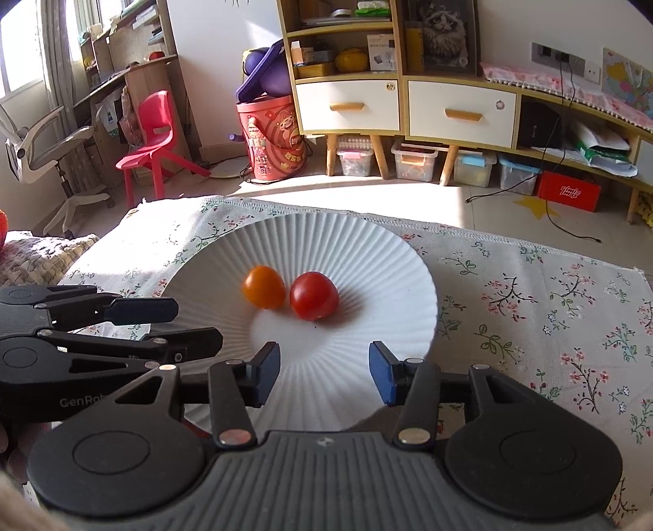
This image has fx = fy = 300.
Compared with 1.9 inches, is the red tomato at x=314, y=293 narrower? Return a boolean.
True
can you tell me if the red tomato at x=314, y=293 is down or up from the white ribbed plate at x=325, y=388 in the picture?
up
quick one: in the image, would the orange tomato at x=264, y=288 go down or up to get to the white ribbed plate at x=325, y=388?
down
